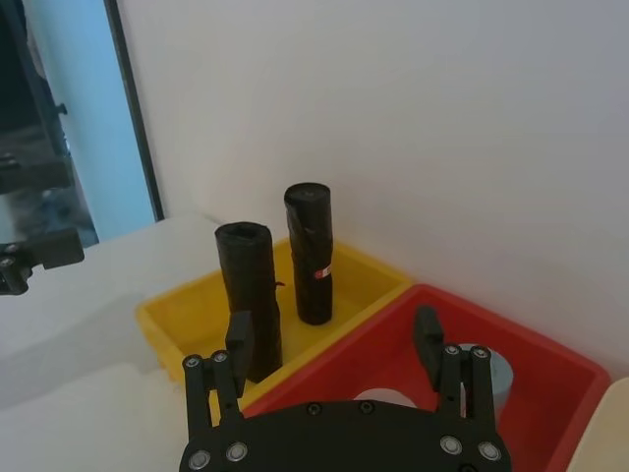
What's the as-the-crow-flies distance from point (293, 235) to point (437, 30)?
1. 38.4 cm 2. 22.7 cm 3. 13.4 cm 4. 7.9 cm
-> 2. 22.7 cm
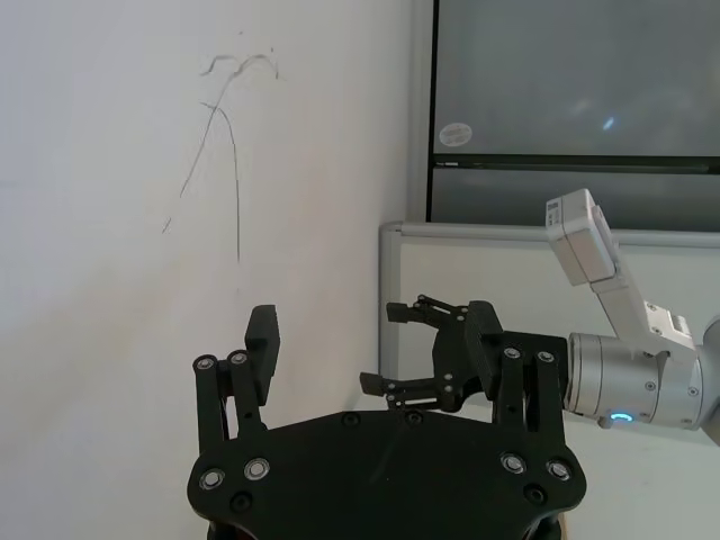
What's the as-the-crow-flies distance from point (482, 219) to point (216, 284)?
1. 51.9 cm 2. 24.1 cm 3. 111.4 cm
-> 3. 111.4 cm
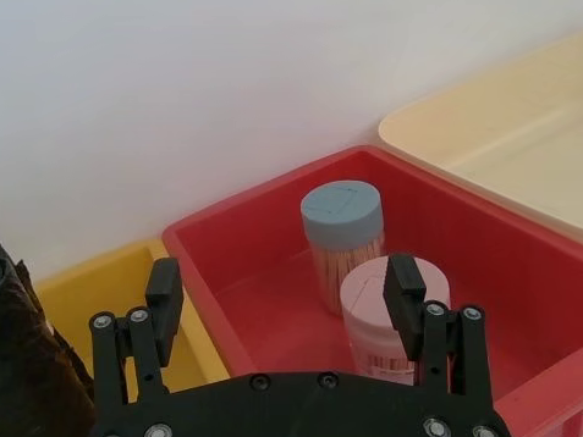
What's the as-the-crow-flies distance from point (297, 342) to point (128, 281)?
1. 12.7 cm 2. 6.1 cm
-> 1. 12.7 cm
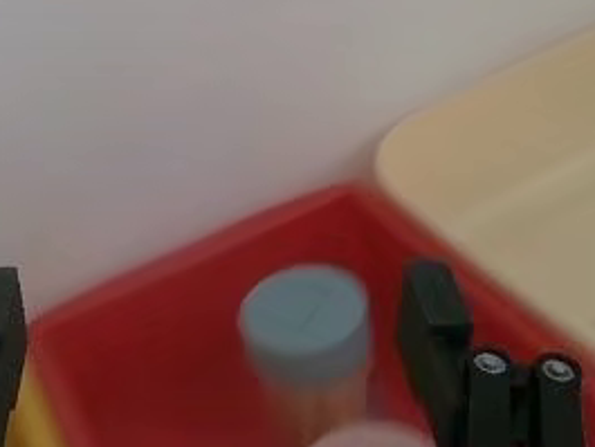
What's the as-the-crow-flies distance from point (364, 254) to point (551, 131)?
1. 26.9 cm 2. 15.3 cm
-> 2. 15.3 cm
